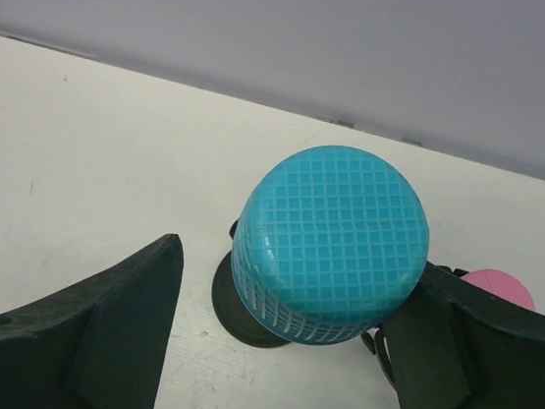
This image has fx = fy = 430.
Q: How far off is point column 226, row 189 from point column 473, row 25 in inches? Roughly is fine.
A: Close to 12 inches.
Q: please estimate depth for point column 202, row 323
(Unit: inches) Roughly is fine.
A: Somewhere near 18 inches.
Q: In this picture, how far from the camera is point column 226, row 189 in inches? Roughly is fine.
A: Its depth is about 20 inches.
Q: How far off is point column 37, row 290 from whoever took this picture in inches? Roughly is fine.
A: Maybe 18 inches.
